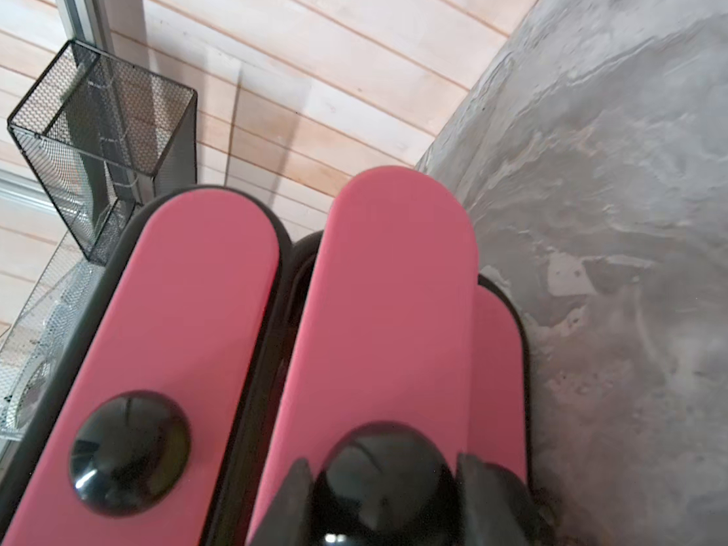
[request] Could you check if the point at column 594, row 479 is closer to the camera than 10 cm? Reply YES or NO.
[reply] NO
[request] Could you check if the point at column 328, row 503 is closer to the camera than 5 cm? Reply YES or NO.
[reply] NO
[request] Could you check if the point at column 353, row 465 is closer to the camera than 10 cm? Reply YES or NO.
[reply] YES
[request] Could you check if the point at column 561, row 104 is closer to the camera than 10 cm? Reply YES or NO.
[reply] NO
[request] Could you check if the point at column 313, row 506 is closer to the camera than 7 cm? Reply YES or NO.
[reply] NO
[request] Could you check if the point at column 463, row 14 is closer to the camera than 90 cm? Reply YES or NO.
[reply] YES
